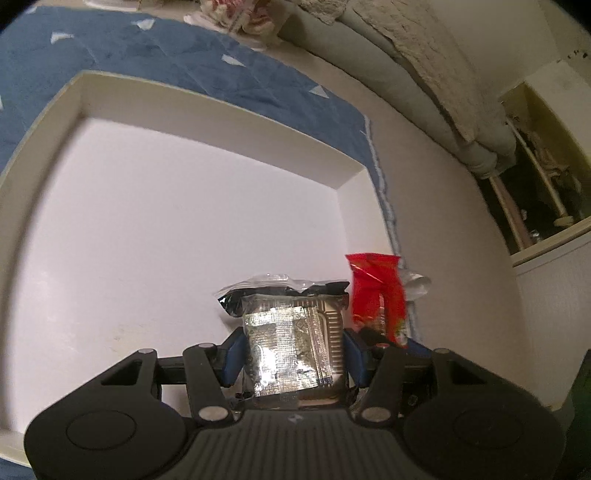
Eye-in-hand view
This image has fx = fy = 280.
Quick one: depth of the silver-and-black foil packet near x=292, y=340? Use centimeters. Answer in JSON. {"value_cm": 13}
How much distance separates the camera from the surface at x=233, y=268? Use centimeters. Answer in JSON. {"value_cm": 22}
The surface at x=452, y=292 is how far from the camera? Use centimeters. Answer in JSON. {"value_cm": 48}
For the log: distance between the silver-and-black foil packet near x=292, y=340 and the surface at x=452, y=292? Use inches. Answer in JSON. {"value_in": 18}
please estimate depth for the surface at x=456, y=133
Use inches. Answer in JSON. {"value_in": 35}
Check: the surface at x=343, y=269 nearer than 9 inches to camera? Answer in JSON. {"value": false}
